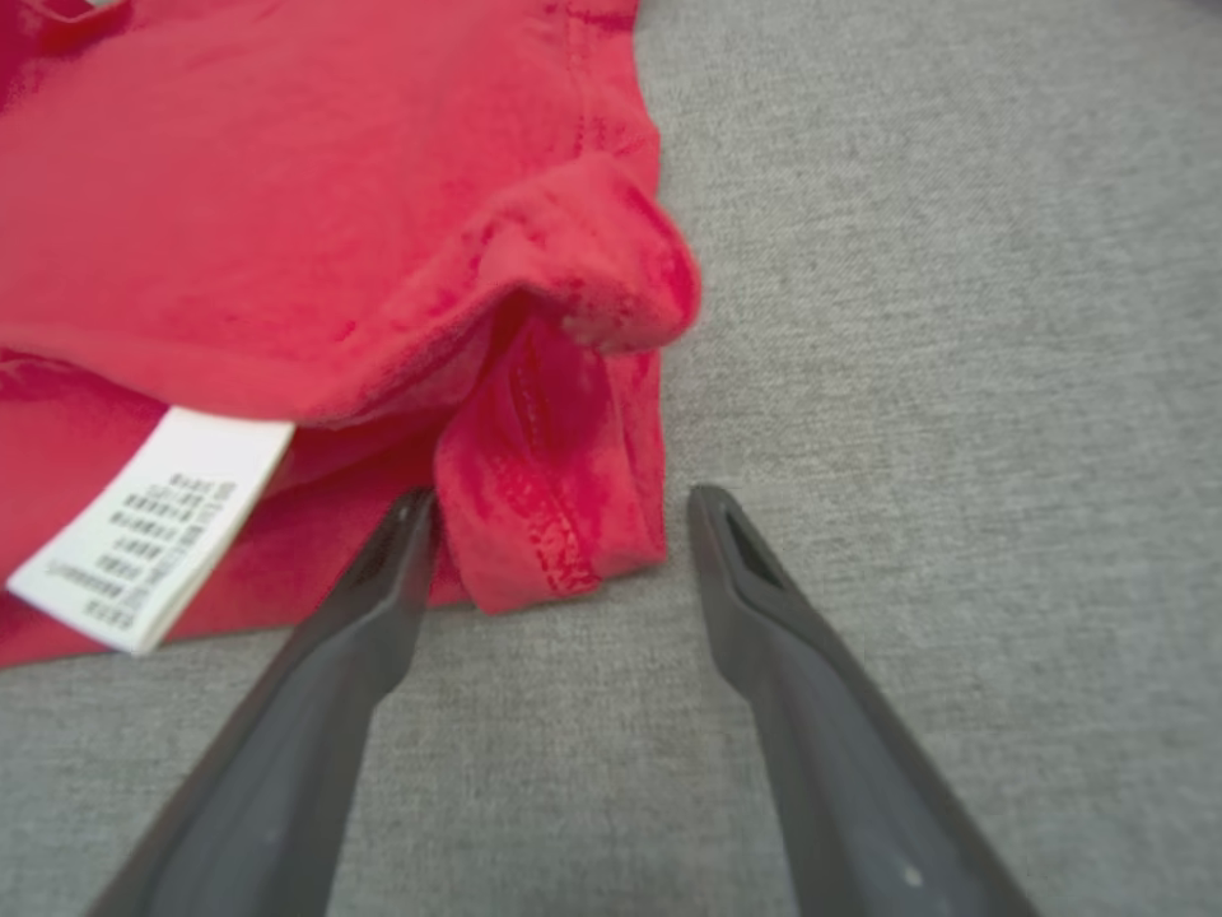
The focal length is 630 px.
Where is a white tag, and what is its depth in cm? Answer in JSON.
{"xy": [116, 575], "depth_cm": 7.4}
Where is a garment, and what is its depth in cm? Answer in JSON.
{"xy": [247, 208], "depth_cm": 15.5}
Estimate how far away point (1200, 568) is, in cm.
8.6
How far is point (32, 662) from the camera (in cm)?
11.8
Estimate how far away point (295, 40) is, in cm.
18.7
